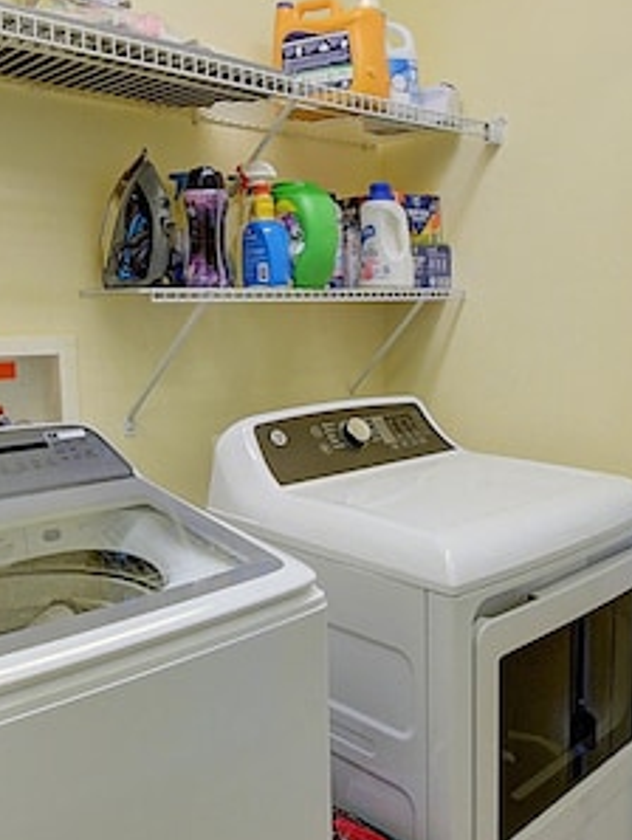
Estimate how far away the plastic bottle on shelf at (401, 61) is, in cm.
216.2
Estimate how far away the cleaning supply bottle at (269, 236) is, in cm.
184.8
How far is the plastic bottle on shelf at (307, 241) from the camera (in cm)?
193.4
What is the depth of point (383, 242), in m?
2.19
